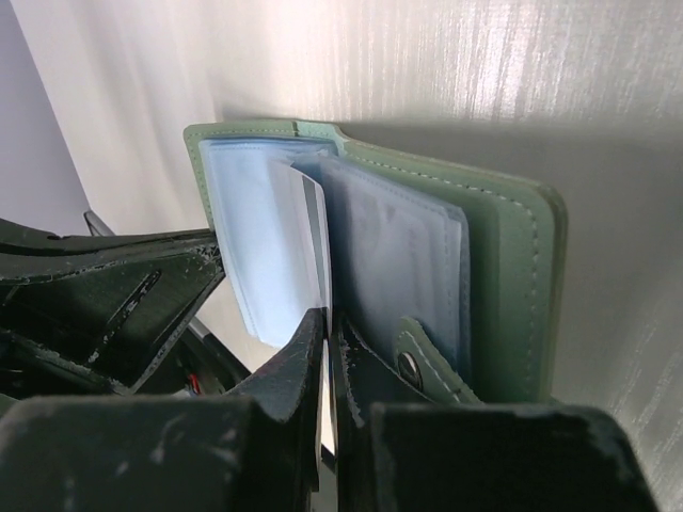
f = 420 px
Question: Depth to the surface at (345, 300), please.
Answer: 13.9cm.

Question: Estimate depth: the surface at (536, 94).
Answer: 7.8cm.

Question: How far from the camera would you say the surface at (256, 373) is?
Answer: 8.8cm.

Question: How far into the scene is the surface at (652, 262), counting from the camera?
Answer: 7.4cm.

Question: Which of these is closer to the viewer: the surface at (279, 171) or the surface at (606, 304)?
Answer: The surface at (606, 304).

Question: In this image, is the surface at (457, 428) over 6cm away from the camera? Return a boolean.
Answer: False

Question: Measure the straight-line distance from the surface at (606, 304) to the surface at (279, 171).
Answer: 10.5cm.

